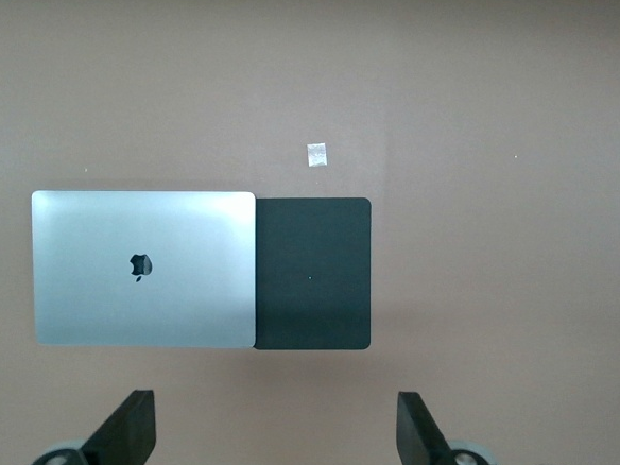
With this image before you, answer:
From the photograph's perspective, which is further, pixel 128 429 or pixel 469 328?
pixel 469 328

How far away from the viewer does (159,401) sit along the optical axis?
558mm

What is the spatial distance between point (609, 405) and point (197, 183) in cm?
63.8

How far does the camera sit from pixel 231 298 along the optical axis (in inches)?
21.36

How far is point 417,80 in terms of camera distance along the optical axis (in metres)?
0.545

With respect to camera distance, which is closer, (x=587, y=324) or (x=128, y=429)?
(x=128, y=429)

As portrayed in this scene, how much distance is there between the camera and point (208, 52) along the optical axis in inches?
21.39

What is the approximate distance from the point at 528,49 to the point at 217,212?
1.503 ft

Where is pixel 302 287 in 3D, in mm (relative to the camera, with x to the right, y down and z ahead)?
(-11, 74, 552)

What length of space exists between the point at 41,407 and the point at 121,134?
396 mm

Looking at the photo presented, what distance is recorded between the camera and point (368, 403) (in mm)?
560

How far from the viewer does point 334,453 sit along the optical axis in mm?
563

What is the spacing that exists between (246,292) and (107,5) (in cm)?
41.9

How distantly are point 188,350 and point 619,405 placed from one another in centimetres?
59.7

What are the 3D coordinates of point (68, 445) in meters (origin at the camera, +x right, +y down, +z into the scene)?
(-0.340, 0.299, 0.558)

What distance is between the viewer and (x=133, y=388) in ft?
1.827

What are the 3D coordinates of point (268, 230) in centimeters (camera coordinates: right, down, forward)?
(-5.6, -0.2, 54.9)

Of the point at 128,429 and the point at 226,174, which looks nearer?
the point at 128,429

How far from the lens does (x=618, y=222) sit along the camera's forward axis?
0.552 m

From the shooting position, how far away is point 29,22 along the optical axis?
54.1 centimetres

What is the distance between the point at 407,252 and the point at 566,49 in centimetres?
33.3
